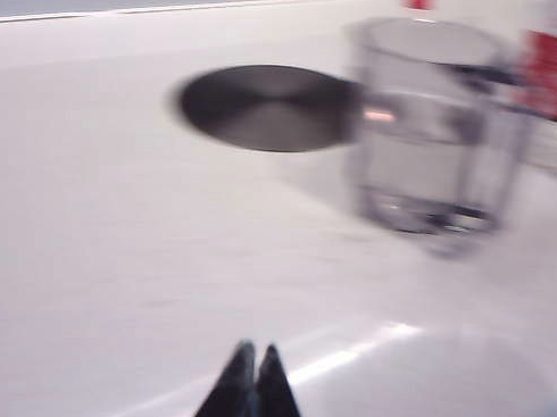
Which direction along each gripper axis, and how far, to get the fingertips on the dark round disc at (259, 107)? 0.033 metres to the left; 0.086 metres down; 0.315 metres forward
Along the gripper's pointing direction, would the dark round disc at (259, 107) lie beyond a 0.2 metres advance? Yep
